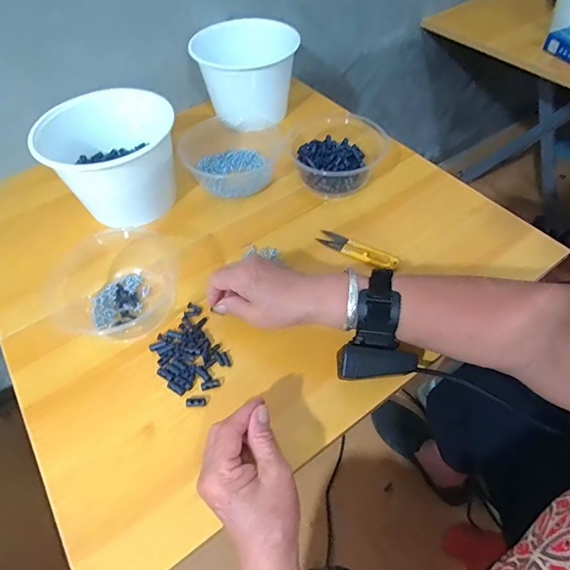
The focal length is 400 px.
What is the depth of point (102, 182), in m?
0.47
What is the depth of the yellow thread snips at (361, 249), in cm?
48.4
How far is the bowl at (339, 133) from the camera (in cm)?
56.5
